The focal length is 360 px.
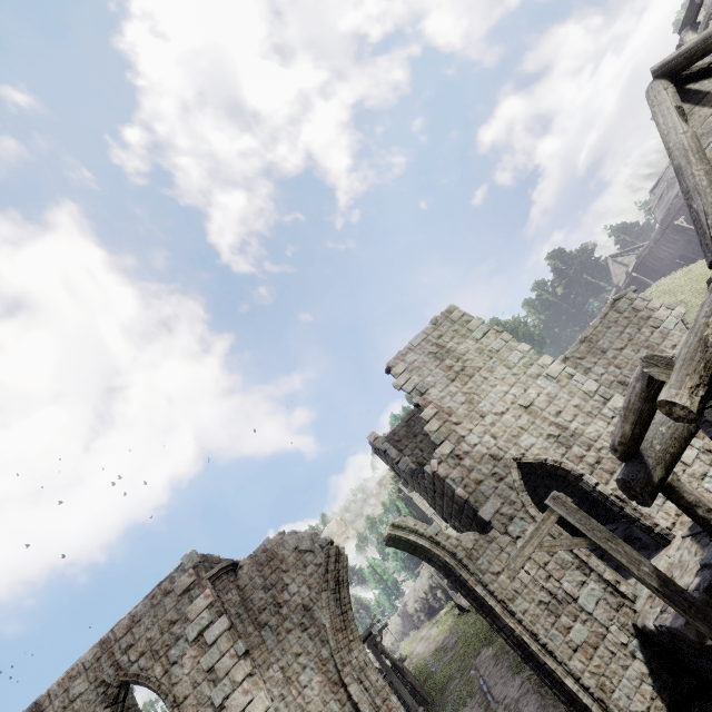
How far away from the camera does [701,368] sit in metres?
4.42

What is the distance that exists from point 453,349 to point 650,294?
20415mm

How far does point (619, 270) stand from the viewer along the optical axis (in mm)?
46250

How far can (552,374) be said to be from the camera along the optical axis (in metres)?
12.5

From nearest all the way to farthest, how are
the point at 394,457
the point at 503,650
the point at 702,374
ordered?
1. the point at 702,374
2. the point at 394,457
3. the point at 503,650

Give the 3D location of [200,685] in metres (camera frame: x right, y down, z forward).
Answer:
(-4.01, 8.51, 9.19)

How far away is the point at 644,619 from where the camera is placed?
805 cm

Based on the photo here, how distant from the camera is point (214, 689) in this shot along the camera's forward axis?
29.8 ft

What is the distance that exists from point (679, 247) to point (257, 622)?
48718 millimetres

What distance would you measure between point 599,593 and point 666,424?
18.1 feet

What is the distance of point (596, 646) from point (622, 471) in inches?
220

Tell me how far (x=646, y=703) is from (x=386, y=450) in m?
10.4

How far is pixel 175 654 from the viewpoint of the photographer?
9688mm

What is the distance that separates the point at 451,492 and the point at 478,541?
169 cm

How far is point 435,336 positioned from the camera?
1446 cm

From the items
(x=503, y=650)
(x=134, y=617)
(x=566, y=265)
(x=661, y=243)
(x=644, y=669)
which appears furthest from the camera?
(x=566, y=265)

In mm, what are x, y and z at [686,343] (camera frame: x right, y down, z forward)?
(4401, -170, 4734)

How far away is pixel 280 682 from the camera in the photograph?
910cm

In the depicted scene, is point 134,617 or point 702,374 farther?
point 134,617

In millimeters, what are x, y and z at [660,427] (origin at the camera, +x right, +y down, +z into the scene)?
(5389, 1271, 6305)

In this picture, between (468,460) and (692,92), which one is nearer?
(692,92)

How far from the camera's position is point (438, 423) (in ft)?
40.3

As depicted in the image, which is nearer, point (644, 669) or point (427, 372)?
point (644, 669)
